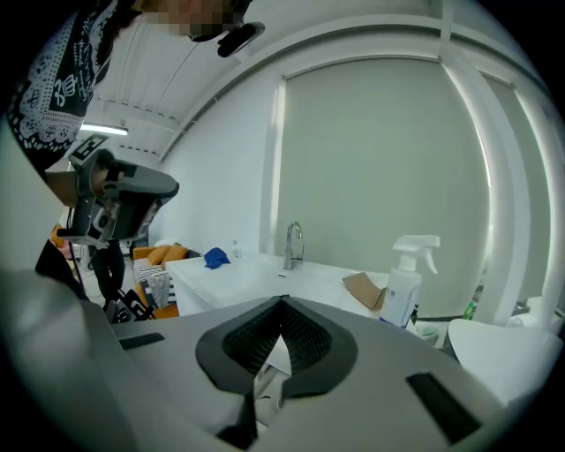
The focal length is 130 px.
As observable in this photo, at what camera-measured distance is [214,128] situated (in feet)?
4.209

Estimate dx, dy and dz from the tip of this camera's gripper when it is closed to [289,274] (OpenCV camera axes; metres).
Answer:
(0.044, 0.174, 0.542)

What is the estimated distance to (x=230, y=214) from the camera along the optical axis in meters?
1.047

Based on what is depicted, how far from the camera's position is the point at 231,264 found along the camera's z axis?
0.756 metres

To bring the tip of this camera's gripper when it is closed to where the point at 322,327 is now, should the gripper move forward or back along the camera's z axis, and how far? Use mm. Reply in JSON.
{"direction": "back", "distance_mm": 45}

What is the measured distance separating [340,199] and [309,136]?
543 mm

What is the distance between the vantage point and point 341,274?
1.869ft

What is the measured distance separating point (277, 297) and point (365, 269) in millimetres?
790

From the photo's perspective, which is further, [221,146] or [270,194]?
[221,146]

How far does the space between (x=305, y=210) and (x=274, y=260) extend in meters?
0.393

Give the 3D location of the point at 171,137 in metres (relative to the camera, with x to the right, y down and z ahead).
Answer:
(-2.374, -2.008, 1.999)

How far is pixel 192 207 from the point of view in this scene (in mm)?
1482

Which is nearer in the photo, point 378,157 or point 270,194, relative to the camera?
point 378,157

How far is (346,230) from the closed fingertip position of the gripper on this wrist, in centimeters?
75.7

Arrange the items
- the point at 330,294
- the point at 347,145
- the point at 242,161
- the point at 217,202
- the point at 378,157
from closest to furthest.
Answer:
the point at 330,294, the point at 378,157, the point at 347,145, the point at 242,161, the point at 217,202

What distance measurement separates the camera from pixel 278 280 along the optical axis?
63.1 centimetres

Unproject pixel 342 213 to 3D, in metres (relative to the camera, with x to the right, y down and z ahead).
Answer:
(0.372, -0.104, 0.758)

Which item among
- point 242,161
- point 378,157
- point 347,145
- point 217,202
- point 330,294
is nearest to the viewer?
point 330,294

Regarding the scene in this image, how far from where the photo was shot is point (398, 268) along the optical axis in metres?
0.186

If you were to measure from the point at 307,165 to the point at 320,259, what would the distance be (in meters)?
0.651

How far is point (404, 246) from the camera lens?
184 mm

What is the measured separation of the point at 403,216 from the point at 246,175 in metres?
1.070

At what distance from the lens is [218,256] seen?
2.422ft

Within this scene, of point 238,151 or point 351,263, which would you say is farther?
point 238,151

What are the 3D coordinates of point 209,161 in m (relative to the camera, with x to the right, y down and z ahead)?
(-0.807, -0.775, 1.274)

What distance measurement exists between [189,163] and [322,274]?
2222 mm

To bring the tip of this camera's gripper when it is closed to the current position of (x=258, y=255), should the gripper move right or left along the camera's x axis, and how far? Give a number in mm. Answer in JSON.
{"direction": "left", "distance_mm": 149}
